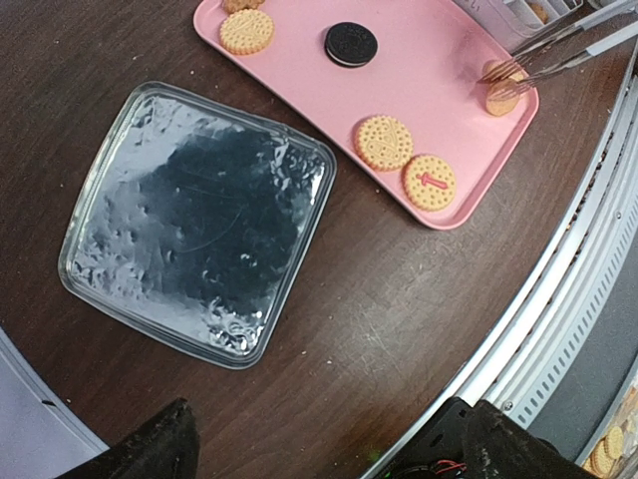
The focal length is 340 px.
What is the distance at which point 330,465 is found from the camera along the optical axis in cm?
25.5

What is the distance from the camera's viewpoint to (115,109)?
0.232m

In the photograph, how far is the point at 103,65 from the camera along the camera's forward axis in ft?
0.754

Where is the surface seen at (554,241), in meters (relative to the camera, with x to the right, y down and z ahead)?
(0.238, -0.008, 0.299)

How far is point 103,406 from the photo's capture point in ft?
0.736

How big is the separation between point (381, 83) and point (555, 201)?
8.68 inches

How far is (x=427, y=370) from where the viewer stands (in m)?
0.271

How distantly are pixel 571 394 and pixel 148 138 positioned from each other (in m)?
0.509

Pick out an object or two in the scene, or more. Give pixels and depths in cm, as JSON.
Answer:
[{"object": "shallow foil tray", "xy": [199, 220], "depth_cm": 24.2}, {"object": "tan cookie", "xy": [495, 98], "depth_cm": 28.5}]

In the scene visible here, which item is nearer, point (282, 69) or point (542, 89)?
point (282, 69)

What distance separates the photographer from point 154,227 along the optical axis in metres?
0.235

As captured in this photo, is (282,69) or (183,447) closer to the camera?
(183,447)

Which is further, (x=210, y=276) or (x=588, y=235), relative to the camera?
(x=588, y=235)

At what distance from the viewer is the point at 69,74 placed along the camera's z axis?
8.80 inches

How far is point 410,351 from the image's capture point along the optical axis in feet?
0.882

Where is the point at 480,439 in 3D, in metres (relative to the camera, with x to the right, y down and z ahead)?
(0.044, 0.055, 0.080)

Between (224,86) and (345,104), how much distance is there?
102 mm

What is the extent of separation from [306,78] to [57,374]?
341 mm
